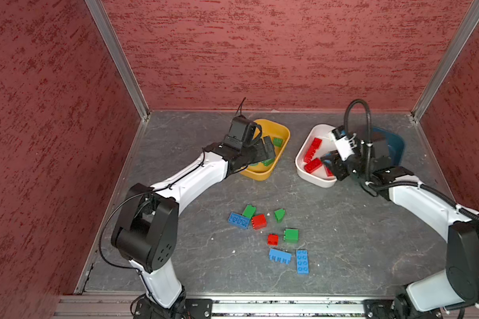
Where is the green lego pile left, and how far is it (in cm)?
(248, 210), 92.2 cm
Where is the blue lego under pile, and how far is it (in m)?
(241, 222), 0.910 m
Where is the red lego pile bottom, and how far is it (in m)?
(259, 222), 0.918 m
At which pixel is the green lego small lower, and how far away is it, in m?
(279, 215), 0.916 m
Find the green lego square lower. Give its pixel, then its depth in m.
(290, 235), 0.877 m
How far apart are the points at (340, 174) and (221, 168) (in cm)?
35.7
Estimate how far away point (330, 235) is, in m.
0.901
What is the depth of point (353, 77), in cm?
112.2
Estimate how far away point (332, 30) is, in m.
0.967
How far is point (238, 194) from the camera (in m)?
0.988
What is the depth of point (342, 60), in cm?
106.2
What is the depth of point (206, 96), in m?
1.214
